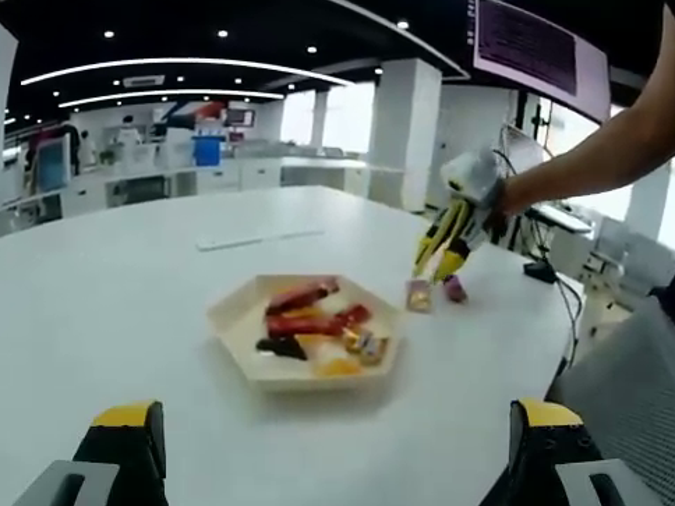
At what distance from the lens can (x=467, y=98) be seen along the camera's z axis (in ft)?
14.152

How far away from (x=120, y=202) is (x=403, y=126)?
3942 millimetres

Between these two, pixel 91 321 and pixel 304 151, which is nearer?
pixel 91 321

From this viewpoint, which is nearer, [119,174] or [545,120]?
[545,120]

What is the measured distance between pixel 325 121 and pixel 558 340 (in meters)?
5.955

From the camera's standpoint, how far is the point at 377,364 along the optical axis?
0.273 meters

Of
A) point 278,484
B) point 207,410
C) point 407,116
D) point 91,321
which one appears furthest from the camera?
point 407,116

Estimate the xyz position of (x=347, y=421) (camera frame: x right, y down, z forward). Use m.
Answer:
(0.009, 0.140, 0.218)

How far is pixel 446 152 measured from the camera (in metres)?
4.796

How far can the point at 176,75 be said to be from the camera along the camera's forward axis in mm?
4734

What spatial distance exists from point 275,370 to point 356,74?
6.045 metres

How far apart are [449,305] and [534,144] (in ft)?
2.942

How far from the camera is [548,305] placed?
45.9cm

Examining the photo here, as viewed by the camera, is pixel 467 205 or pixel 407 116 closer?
pixel 467 205

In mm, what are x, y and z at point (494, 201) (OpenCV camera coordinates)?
(228, -79, 384)

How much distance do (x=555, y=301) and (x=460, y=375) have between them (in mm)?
376

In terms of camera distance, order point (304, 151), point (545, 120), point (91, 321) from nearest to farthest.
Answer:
point (91, 321) < point (545, 120) < point (304, 151)

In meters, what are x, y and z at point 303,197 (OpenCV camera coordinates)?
(-0.129, -0.214, 1.110)

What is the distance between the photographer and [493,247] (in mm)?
778

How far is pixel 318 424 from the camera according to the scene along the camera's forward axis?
0.696ft

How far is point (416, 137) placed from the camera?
13.760 ft

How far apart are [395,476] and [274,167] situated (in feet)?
9.016

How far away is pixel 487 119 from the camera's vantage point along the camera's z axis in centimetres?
413.5
